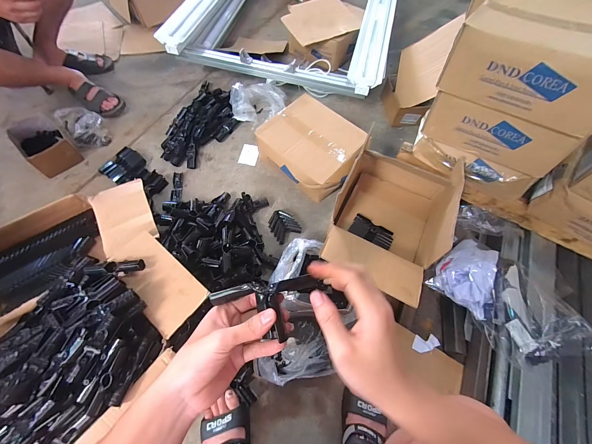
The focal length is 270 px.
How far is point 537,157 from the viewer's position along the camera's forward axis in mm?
617

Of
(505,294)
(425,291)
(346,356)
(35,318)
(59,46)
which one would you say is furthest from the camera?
(59,46)

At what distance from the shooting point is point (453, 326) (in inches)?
29.44

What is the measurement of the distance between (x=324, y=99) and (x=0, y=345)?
4.000 ft

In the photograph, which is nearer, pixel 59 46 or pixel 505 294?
pixel 505 294

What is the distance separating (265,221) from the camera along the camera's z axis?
907 millimetres

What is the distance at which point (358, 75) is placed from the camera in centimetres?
96.3

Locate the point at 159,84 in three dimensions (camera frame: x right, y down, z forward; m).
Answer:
(-0.616, -0.620, 1.200)

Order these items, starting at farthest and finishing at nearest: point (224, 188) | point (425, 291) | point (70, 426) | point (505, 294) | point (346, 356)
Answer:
point (224, 188) → point (425, 291) → point (505, 294) → point (70, 426) → point (346, 356)

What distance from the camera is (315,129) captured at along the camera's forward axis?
95.2 cm

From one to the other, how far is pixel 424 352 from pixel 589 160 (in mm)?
624

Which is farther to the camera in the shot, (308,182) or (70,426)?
(308,182)

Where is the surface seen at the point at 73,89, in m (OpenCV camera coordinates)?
(-0.895, -0.530, 1.070)

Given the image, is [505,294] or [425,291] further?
[425,291]

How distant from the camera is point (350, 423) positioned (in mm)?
619

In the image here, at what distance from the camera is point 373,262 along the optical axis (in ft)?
2.214

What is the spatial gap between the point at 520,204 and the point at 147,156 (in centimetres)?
123.7

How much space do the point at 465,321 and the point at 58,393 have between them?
0.969 metres

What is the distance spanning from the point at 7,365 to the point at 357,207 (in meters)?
0.902

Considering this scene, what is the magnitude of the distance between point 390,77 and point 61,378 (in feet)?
4.566

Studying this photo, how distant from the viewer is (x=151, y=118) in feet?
3.631

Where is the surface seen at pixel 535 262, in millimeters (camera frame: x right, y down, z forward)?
(713, 120, 791)

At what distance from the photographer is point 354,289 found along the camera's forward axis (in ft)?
0.896
